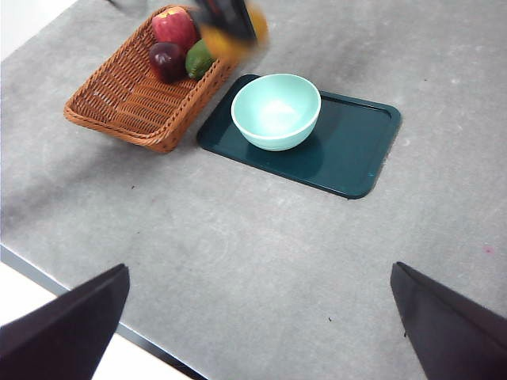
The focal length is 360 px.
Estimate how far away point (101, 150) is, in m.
0.560
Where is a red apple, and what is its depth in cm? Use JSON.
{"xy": [173, 25], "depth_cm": 58.5}
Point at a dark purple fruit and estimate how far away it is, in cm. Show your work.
Pixel: (166, 55)
Endpoints: (166, 42), (168, 82)
Span in pixels = sqrt((168 - 166)^2 + (82 - 42)^2) = 40 px
Actual span: about 6.1 cm
Distance from the camera = focal length * actual span / span in pixels = 360 * 6.1 / 40 = 54.9 cm
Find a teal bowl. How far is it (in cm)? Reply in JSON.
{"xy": [275, 110], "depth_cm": 52.1}
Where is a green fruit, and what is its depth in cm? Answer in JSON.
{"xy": [200, 59], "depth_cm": 55.5}
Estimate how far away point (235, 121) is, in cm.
46.5
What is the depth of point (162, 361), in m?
0.381
